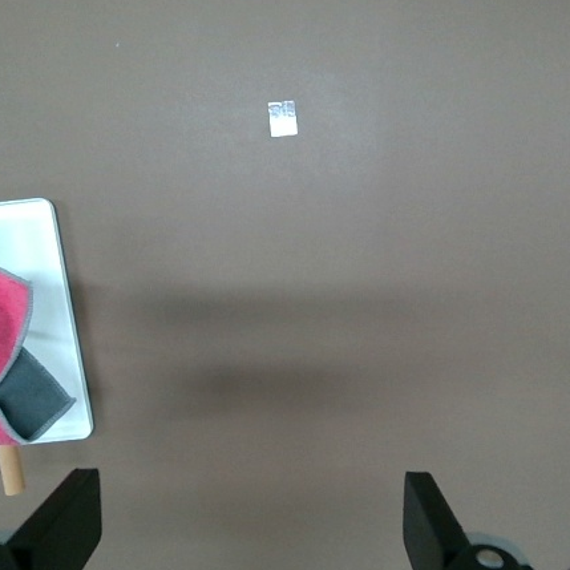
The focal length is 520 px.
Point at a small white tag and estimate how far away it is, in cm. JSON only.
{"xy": [283, 120], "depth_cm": 47.6}
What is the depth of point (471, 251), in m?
0.499
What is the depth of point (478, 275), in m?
0.503
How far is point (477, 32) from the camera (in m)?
0.465
